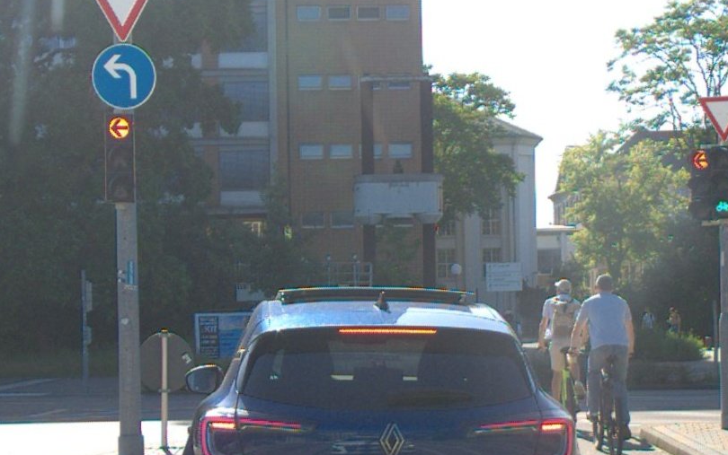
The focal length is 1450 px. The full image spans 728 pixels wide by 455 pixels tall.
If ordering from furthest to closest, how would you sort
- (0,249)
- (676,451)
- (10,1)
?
(10,1), (0,249), (676,451)

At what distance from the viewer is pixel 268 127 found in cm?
8012

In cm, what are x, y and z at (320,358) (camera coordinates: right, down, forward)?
(-17, 50, 577)

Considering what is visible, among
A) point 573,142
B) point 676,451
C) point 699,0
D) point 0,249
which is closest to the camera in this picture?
point 676,451

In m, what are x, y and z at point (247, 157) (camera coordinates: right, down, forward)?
(-6.36, -3.63, 79.96)

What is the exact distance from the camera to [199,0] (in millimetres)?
55680

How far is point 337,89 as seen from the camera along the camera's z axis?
8023cm

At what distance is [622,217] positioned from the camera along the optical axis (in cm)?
7603

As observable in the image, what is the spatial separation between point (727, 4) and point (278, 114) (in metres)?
24.6

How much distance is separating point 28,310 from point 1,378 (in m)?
6.76

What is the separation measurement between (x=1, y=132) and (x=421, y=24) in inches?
1373

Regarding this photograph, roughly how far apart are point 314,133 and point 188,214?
16.7m

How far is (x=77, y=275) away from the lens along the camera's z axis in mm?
52738

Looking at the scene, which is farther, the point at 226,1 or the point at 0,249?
the point at 226,1

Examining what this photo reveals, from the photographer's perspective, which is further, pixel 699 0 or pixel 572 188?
pixel 572 188

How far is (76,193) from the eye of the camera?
54814 mm

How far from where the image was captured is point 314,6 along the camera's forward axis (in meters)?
80.4

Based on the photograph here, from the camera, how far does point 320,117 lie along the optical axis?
80.0 metres

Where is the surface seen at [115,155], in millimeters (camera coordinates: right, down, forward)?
(-9283, -2546, 54530)

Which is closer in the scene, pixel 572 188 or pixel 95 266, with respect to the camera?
pixel 95 266

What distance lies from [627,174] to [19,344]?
3679cm

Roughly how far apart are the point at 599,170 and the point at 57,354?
34252 mm

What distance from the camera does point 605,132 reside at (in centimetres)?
7231
